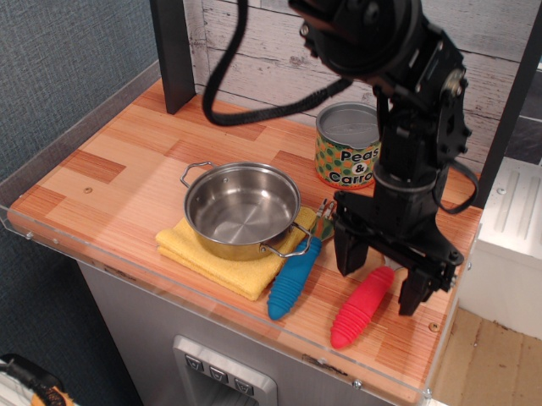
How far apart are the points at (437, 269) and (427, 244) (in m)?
0.018
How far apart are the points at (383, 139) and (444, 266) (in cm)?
10.2
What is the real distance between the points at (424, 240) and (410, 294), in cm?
4.1
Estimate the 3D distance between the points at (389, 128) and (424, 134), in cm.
2.1
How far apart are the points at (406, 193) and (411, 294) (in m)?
0.082
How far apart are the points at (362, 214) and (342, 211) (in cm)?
2.6
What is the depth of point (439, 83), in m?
0.270
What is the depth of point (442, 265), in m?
0.347
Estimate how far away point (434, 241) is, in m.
0.344
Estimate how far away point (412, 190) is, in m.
0.316
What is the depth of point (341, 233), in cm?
38.2
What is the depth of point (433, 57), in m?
0.257
